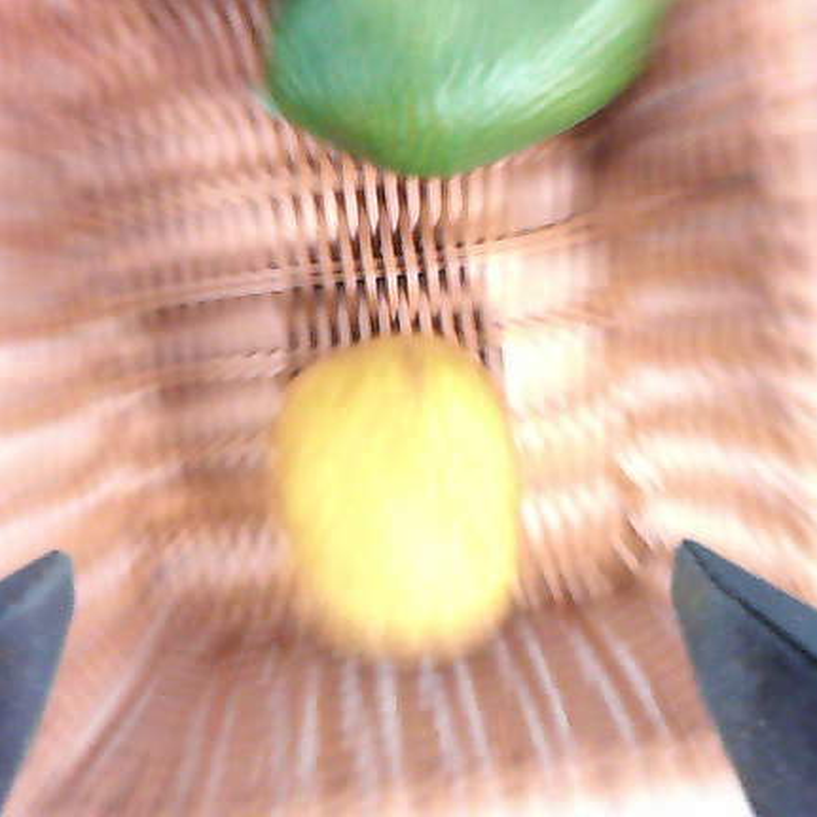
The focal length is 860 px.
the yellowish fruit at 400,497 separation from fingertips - 6.3 cm.
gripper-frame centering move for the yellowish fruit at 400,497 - Right: 0.4 cm and down: 2.2 cm.
